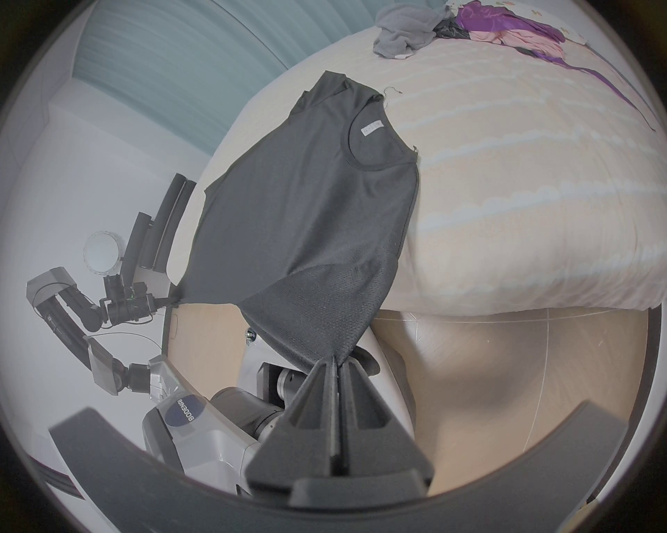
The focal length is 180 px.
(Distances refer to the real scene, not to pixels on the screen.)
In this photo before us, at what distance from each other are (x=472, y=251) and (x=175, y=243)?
1018 mm

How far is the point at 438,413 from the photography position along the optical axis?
36.0 centimetres

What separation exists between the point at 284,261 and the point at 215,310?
124.6 centimetres

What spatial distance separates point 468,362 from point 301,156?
0.617 meters

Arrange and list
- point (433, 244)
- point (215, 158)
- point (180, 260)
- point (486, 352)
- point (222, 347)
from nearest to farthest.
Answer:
1. point (433, 244)
2. point (486, 352)
3. point (180, 260)
4. point (215, 158)
5. point (222, 347)

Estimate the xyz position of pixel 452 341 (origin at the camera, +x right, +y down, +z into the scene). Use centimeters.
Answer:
(32.7, 20.7, 41.3)

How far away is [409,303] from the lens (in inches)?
7.54

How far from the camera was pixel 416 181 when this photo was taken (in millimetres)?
162

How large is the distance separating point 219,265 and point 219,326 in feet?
3.274

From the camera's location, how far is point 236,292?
0.870ft

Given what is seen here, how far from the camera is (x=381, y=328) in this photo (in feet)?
1.764

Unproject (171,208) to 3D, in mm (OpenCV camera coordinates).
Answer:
(-1894, -672, 1596)

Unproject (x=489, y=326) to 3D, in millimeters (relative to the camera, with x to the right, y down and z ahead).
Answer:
(421, 163, 375)

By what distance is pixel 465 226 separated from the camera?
0.131 m

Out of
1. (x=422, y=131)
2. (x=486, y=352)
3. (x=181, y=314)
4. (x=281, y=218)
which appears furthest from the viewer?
(x=181, y=314)

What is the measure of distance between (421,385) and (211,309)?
4.563ft

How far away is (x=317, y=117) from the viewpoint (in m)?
0.296

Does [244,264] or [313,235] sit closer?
[313,235]

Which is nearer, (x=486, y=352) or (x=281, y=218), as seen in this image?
(x=281, y=218)

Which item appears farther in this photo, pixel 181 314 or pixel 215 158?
pixel 181 314

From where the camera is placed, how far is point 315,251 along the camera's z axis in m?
0.197

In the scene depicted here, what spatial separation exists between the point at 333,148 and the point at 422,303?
0.245 meters

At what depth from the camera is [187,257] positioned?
1.641 feet
